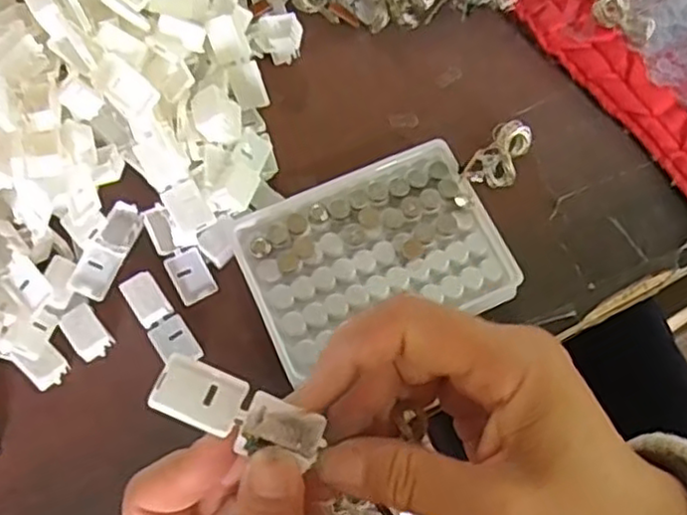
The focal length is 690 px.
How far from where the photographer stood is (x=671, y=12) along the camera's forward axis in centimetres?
43.8

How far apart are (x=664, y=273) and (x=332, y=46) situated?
24.3 cm

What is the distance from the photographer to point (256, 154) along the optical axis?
39.4cm

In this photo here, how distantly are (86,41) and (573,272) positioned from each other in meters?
0.28

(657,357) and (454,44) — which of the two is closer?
(454,44)

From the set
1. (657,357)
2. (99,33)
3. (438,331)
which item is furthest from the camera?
(657,357)

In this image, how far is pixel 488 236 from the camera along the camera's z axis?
0.37 meters

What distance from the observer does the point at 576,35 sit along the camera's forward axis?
0.44m

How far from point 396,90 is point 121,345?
221 mm

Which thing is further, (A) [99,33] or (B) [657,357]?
(B) [657,357]

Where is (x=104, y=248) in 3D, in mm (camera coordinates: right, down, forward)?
(-127, -5, 374)

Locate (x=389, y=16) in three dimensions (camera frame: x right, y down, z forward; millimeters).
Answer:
(29, -152, 438)

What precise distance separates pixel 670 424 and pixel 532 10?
1.014 feet

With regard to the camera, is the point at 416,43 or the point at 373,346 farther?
the point at 416,43

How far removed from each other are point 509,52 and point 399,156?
0.12 metres

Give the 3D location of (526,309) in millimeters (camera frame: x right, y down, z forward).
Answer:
(100, 28, 376)

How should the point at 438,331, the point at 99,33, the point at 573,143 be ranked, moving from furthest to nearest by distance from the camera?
1. the point at 573,143
2. the point at 99,33
3. the point at 438,331

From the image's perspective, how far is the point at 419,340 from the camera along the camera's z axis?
210 mm

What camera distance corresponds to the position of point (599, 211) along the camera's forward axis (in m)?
0.40

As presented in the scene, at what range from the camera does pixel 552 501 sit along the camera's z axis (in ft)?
0.66

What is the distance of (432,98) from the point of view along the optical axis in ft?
1.41

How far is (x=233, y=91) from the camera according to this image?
1.363 feet

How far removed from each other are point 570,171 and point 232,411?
268mm
